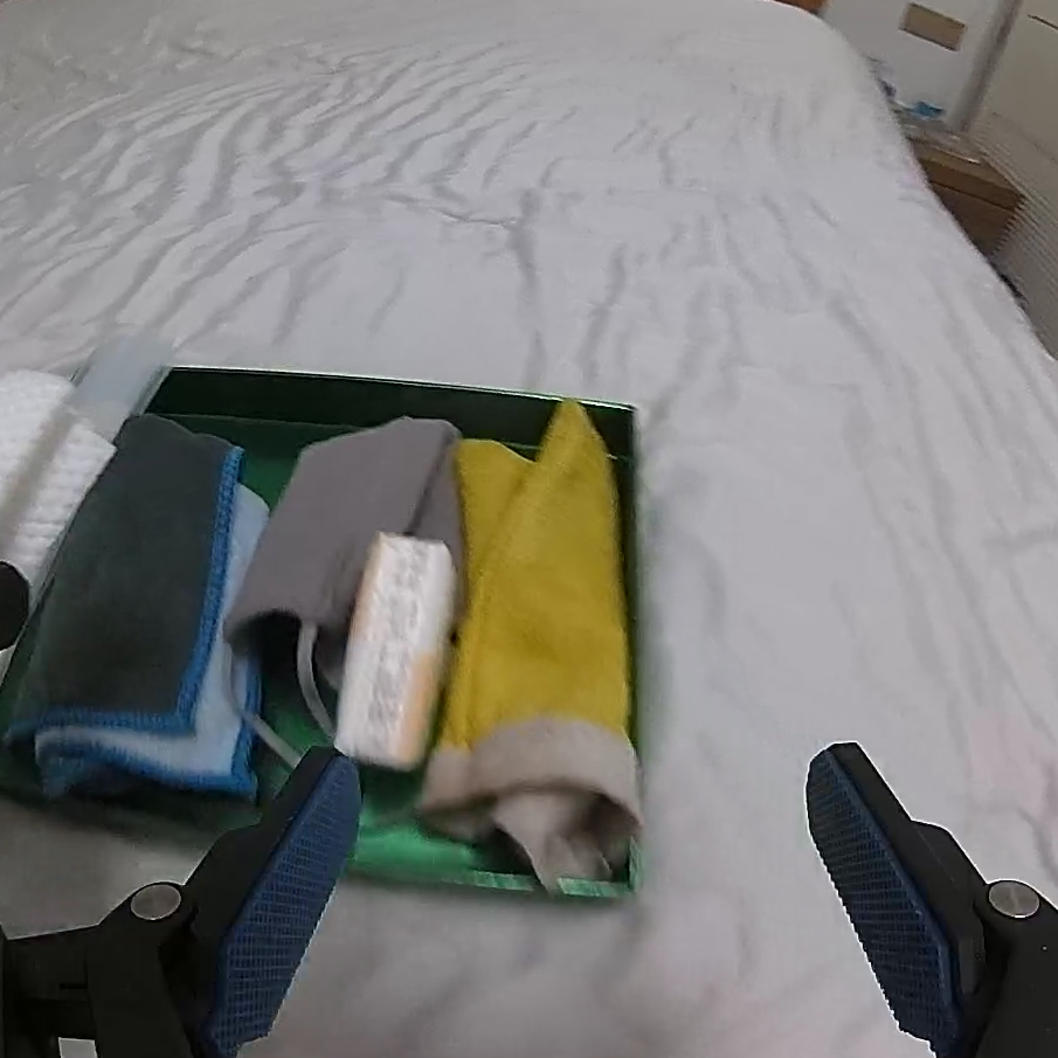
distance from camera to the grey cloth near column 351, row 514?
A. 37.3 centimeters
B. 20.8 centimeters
B. 20.8 centimeters
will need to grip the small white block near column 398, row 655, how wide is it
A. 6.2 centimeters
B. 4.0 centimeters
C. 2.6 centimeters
C. 2.6 centimeters
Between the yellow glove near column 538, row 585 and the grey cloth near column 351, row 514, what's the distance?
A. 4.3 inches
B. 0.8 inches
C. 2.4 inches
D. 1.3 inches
C. 2.4 inches
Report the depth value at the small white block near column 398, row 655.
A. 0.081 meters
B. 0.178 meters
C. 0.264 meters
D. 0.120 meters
B. 0.178 meters
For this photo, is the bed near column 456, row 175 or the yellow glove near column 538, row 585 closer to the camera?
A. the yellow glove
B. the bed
A. the yellow glove
